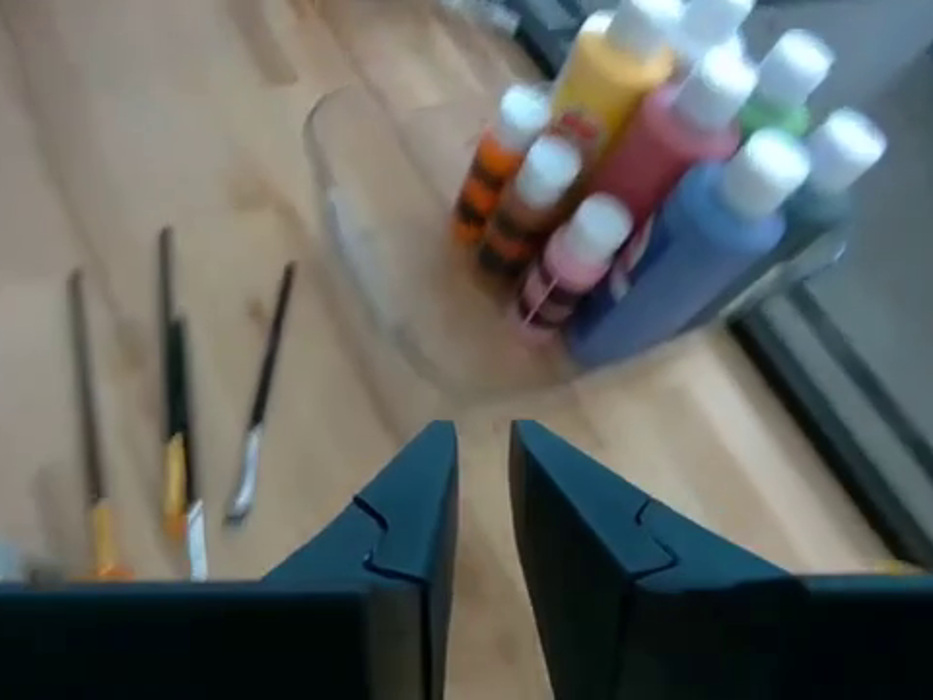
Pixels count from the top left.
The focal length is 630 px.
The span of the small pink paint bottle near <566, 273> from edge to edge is 3.0 centimetres.
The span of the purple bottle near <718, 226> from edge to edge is 4.5 centimetres.
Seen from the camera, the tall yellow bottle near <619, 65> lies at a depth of 29.8 centimetres.
